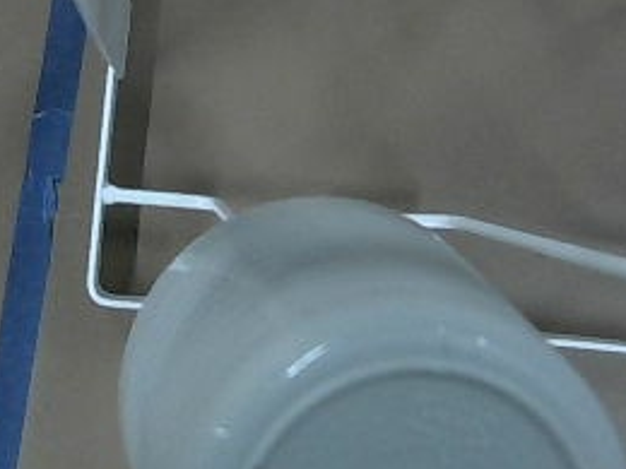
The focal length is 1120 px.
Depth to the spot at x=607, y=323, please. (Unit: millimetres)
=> About 294 mm from the camera.
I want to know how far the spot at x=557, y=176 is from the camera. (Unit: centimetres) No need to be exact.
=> About 29 cm from the camera.
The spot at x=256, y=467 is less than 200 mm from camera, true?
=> yes
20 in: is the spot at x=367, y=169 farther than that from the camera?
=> no
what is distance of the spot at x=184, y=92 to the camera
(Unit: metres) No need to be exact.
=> About 0.28 m.
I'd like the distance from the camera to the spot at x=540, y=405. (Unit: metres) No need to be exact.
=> Around 0.13 m.
